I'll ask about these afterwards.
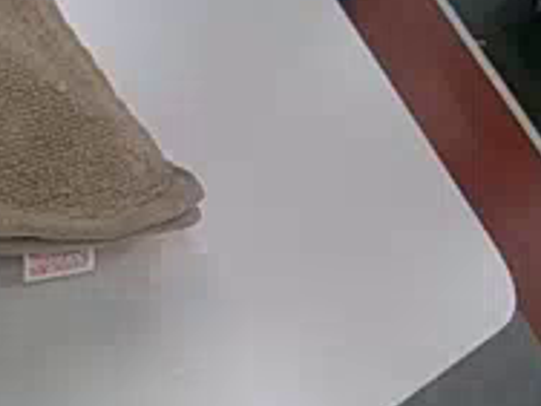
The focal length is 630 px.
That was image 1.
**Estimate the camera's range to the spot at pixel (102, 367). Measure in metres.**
around 0.216 m

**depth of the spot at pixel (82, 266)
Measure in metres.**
around 0.231 m

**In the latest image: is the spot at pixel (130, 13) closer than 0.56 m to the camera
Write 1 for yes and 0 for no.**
1

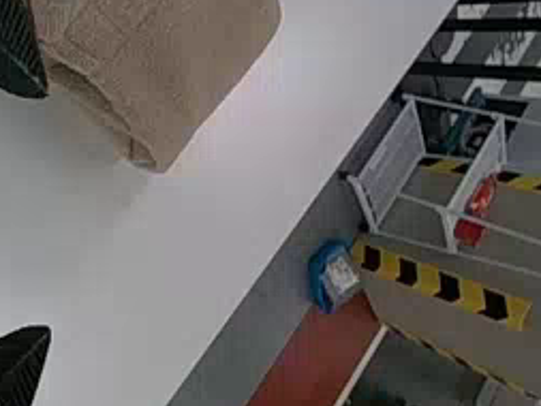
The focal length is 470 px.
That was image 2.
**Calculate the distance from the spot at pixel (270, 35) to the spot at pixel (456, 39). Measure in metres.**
around 2.558 m

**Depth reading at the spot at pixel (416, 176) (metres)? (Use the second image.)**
around 2.548 m

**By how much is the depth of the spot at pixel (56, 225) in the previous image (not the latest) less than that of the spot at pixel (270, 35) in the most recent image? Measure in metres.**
0.155 m

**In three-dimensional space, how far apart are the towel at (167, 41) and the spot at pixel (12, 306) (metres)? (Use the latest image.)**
around 0.211 m

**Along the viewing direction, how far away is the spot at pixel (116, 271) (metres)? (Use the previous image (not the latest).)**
around 0.239 m

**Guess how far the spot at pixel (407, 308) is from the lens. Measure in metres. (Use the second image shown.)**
around 2.498 m

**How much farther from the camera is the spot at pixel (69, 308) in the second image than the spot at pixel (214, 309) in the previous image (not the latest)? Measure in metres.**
0.085 m

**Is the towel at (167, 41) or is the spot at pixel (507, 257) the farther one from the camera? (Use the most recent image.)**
the spot at pixel (507, 257)

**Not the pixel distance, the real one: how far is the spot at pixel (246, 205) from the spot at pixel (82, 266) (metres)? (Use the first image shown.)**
around 0.096 m

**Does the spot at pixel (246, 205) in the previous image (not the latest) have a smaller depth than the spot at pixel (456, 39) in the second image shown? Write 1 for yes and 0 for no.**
1

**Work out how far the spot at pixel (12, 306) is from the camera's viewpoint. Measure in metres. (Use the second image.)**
around 0.310 m

